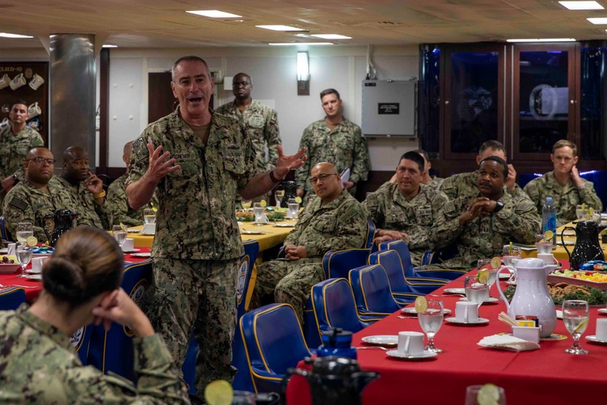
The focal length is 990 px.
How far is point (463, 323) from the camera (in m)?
3.770
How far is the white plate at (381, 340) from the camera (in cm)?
333.8
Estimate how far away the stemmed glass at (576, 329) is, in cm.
315.2
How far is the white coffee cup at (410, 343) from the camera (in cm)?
310.0
